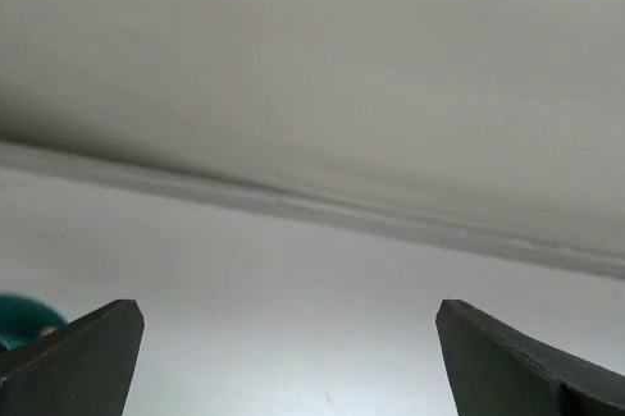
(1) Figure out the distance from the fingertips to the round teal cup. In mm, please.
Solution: Approximately 364 millimetres
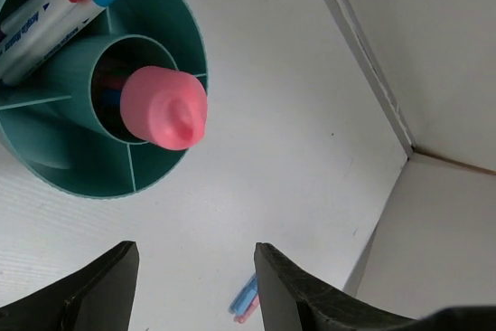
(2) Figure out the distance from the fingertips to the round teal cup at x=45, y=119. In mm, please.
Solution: Approximately 199 millimetres
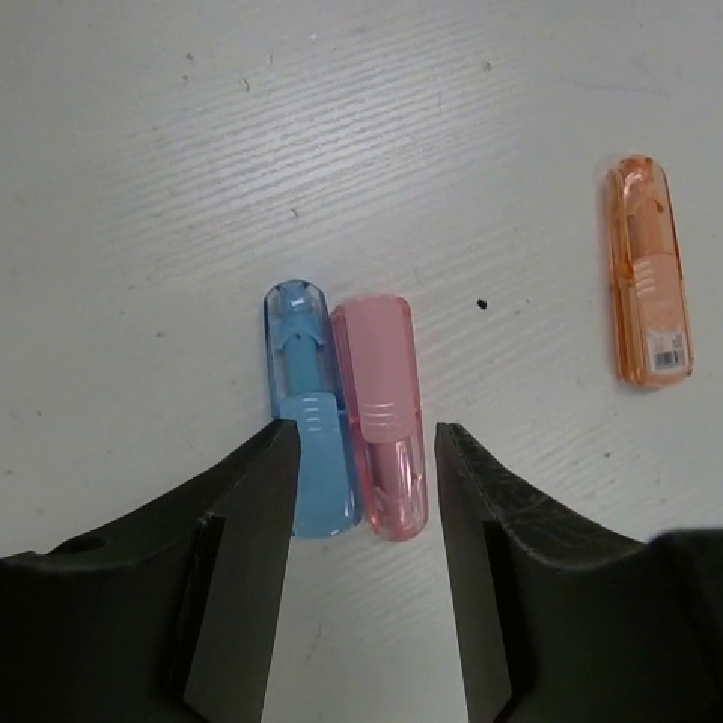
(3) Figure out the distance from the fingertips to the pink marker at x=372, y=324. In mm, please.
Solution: Approximately 55 millimetres
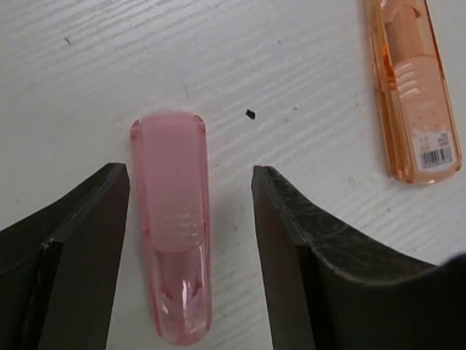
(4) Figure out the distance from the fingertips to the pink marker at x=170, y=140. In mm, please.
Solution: Approximately 22 millimetres
